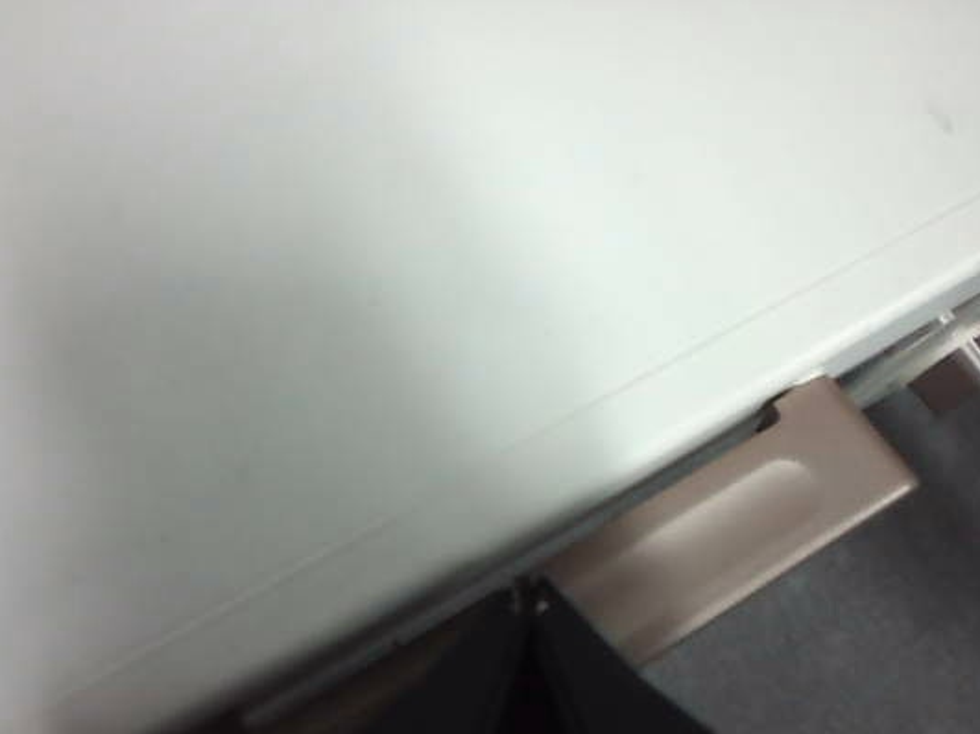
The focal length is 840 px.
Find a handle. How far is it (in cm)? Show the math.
Position in the image: (735, 543)
Edges: (693, 473), (769, 580)
Size in the image = sqrt((769 - 693)**2 + (580 - 473)**2) = 131 px
Actual size ~ 2.2 cm
Distance = focal length * actual size / size in the image = 840 * 2.2 / 131 = 14.1 cm
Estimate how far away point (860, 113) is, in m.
0.163
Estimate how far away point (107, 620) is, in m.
0.122
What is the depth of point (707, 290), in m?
0.147
